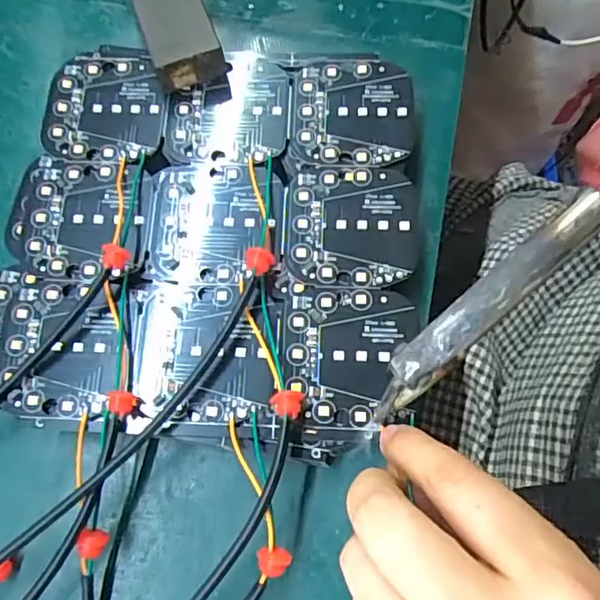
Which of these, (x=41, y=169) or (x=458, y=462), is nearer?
(x=458, y=462)

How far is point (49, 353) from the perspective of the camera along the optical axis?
0.220m

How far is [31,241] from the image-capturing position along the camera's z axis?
0.234 meters

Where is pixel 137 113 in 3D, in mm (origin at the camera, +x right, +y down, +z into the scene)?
(-71, -82, 253)

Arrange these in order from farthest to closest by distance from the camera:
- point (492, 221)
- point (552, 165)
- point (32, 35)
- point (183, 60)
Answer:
point (552, 165)
point (492, 221)
point (32, 35)
point (183, 60)

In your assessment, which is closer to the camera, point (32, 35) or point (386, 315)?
point (386, 315)

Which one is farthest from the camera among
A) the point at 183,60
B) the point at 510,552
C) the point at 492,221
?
the point at 492,221

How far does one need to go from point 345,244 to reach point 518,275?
75 millimetres

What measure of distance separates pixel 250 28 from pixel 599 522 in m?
0.273

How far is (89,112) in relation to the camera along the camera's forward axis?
253 mm

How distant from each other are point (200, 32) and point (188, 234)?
0.283 feet

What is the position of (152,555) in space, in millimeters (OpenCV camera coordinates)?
(-55, 96, 217)

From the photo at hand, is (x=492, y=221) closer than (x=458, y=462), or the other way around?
(x=458, y=462)

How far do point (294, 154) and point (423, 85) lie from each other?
79mm

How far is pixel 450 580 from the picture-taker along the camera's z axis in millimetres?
141

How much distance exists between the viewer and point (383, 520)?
0.152 m

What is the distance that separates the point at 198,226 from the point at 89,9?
146 millimetres

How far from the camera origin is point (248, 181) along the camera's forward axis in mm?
241

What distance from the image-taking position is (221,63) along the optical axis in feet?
0.809

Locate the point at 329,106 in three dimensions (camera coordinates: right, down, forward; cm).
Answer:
(1.3, -8.4, 25.0)

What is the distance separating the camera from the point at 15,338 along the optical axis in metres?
0.223

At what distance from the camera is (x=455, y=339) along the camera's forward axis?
18.1cm

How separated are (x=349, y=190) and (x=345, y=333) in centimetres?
6.1
